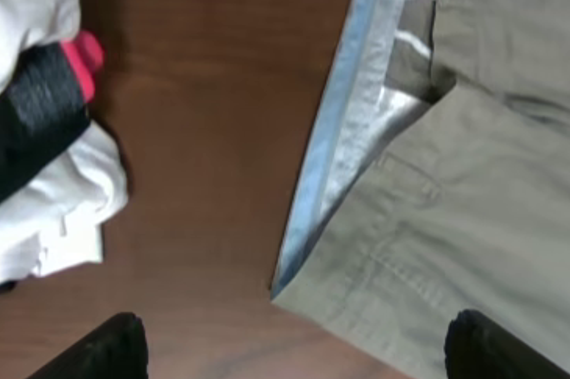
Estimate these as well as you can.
Along where the gripper points, the separation between its tips and the white garment at pixel (36, 237) is 18.4 centimetres.
Centering the tool tip on the white garment at pixel (36, 237) calls for a sideways translation of 16.0 centimetres left.
